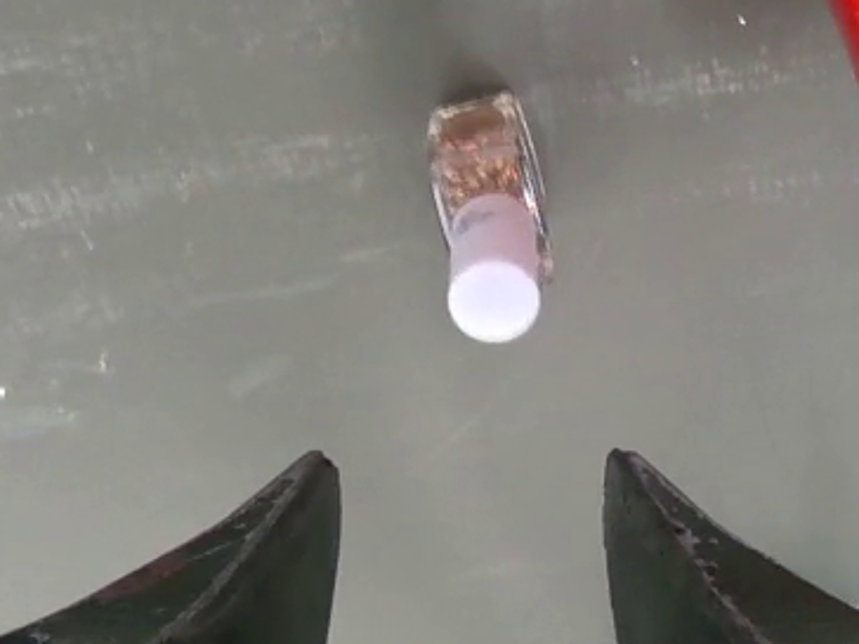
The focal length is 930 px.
[request] Grasp planning: width of the white cap near (492, 234)?
[reply] 0.6 inches
